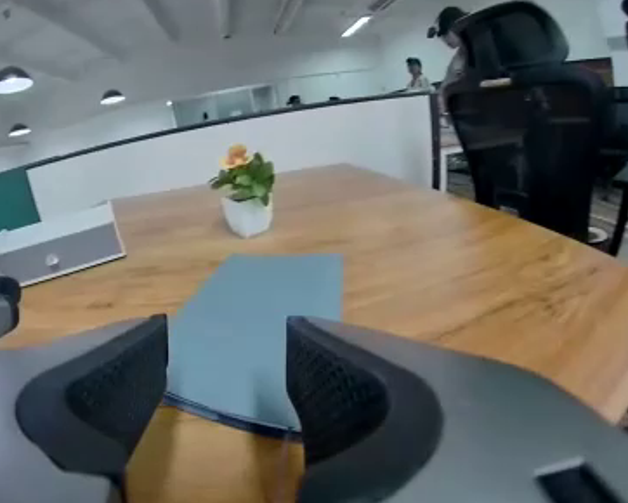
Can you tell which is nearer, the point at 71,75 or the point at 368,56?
the point at 71,75

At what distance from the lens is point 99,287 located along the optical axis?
11.65 inches

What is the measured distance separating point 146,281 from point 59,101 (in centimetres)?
653.9

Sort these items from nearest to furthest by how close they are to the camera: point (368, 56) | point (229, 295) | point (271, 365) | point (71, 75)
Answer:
point (271, 365) → point (229, 295) → point (71, 75) → point (368, 56)

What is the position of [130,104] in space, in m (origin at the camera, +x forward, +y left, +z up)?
(3.888, 3.659, 2.971)

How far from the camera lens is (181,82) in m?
4.12

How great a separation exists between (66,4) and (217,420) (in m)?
4.93

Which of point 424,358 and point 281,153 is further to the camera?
point 281,153

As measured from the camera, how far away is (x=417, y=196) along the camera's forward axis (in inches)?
22.60

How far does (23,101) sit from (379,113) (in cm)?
725.1

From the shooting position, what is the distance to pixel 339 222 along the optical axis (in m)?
0.48

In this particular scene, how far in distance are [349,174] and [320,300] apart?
637 mm

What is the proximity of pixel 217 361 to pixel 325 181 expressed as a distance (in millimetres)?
654

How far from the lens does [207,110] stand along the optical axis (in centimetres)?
459.3

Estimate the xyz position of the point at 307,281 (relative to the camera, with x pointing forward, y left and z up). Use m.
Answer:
(0.311, 0.006, -0.035)

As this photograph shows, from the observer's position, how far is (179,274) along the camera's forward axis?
1.106 feet

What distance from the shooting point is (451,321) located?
0.25 metres

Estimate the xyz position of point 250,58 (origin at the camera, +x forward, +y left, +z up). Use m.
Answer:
(4.430, 1.097, 4.031)

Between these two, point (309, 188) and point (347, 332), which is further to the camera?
point (309, 188)

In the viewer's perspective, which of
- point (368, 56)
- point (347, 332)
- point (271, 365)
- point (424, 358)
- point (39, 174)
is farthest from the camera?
point (368, 56)

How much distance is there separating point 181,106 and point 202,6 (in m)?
2.11

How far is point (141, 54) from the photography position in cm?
354.0

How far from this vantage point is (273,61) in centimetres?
461.7
